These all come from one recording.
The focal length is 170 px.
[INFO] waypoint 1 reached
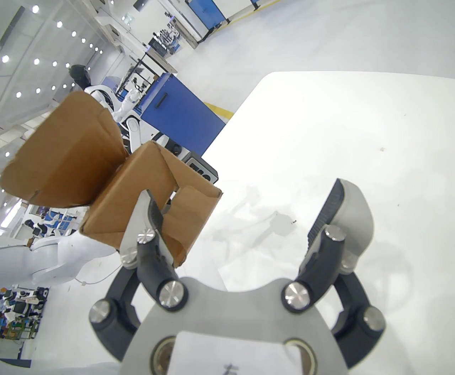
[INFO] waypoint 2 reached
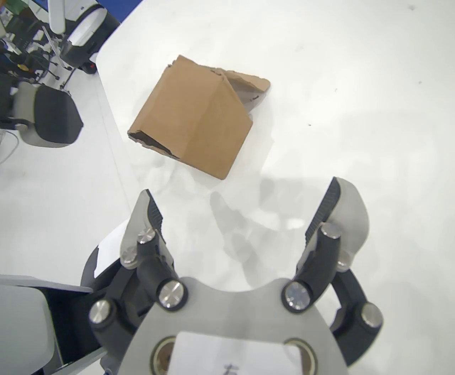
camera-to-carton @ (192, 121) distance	0.149 meters.
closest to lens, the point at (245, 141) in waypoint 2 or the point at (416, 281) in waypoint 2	The point at (416, 281) in waypoint 2.
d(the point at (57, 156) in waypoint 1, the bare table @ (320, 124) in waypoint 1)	0.467 meters.
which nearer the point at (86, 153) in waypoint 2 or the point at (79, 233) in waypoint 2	The point at (79, 233) in waypoint 2.
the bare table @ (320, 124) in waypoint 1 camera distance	0.414 meters.
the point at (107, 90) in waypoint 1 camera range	1.932 meters.
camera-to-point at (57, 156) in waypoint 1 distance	0.106 meters.
